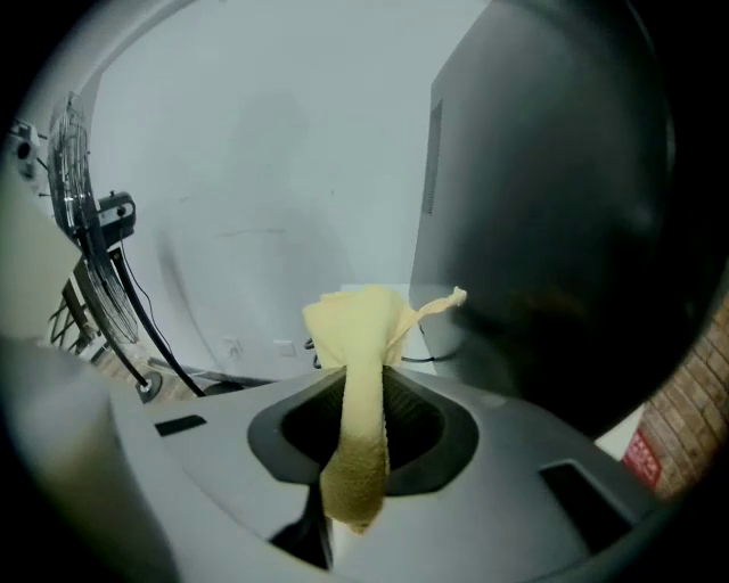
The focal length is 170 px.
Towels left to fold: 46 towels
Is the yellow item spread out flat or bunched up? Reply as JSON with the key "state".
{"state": "bunched up"}

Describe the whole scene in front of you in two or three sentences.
A pale yellow cloth hangs from my gripper in front of a plain, light-coloured wall. A black standing fan is on the left, and a large dark grey panel or cabinet-like surface fills much of the right side. A brick-patterned surface and a bit of red show at the lower right.

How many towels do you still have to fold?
I still have 46 towels to fold.

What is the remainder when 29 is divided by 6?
The remainder is 5.

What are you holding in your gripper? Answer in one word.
Cloth

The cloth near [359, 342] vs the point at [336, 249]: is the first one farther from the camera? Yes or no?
No.

